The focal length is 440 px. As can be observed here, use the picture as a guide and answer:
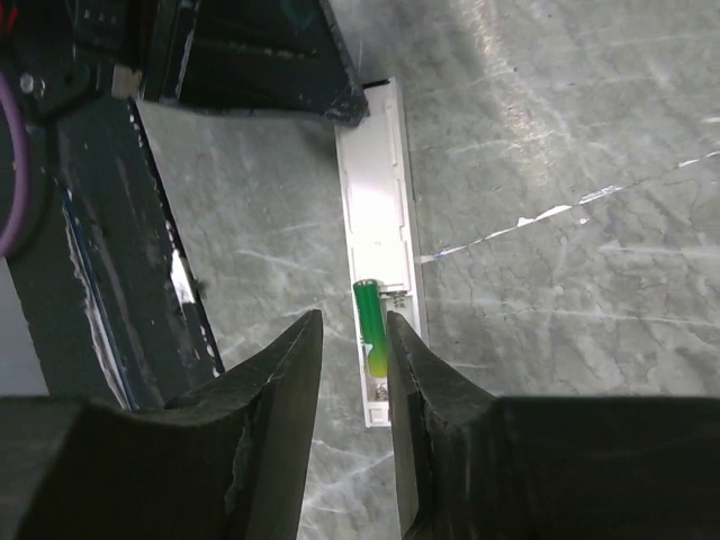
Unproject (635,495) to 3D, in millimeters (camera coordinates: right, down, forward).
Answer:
(18, 15, 30)

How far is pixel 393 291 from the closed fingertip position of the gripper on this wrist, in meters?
0.046

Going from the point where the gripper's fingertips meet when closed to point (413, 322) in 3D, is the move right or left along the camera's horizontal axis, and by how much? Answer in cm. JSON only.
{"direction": "right", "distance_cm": 2.5}

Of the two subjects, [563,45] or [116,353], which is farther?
[116,353]

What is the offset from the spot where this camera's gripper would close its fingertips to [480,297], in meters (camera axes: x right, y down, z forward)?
(0.057, -0.005, 0.054)

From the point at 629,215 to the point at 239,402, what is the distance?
17.8 centimetres

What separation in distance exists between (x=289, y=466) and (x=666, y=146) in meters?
0.189

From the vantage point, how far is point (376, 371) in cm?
19.1

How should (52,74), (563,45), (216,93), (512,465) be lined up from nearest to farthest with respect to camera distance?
(512,465) < (216,93) < (563,45) < (52,74)

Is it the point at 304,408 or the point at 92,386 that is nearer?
the point at 304,408

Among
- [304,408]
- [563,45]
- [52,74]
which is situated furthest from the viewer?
[52,74]

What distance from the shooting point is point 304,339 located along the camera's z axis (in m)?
0.114

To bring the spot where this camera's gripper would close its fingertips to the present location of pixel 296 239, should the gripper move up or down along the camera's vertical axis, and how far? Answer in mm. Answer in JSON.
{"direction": "up", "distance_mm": 33}

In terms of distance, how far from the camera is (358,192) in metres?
0.193

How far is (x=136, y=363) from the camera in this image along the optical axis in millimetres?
253

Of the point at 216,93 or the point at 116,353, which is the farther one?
the point at 116,353

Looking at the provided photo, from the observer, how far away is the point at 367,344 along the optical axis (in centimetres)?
19.0

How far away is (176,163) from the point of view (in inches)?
9.59

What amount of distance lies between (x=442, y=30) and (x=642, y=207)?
118 mm

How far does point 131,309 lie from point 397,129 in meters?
0.183

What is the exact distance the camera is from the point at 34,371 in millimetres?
272

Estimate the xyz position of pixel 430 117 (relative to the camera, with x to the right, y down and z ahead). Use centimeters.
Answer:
(2.9, -7.0, 20.6)

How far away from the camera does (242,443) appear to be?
60 mm

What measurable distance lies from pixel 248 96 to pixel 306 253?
0.295 ft

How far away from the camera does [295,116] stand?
0.566 feet

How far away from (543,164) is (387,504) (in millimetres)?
178

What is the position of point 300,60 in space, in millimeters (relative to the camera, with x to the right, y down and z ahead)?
(-23, -72, 153)
